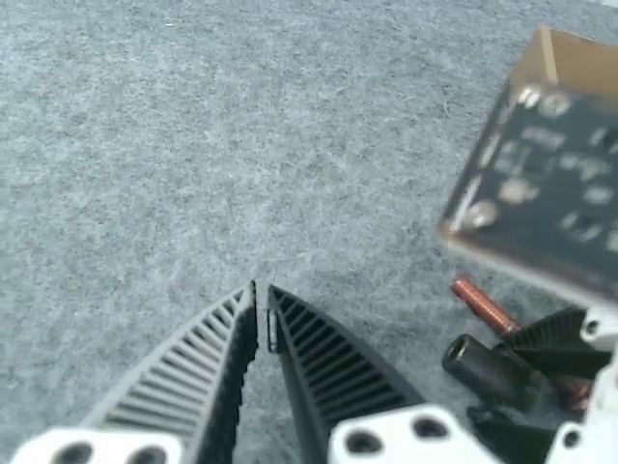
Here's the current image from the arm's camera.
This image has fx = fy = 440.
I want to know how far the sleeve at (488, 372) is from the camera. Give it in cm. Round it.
16 cm

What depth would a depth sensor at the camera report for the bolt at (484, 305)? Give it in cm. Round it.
19 cm

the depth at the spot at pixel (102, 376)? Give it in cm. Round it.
16 cm

